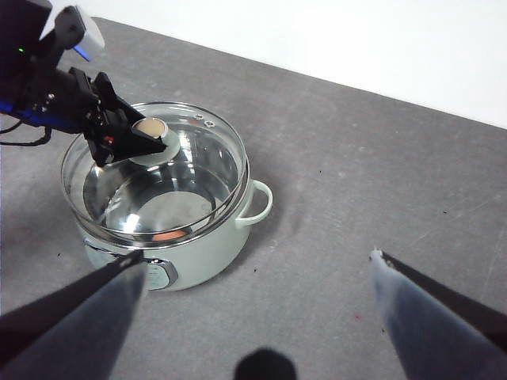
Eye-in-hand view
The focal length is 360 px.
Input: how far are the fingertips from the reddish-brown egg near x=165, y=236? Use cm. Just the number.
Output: 29.8
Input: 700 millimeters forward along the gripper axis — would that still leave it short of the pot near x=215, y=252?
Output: No.
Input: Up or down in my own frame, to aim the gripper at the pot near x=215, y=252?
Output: down
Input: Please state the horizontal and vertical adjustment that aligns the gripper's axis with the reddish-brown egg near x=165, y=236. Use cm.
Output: left: 10.7, down: 12.7
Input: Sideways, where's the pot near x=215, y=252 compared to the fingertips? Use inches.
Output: left: 2.2
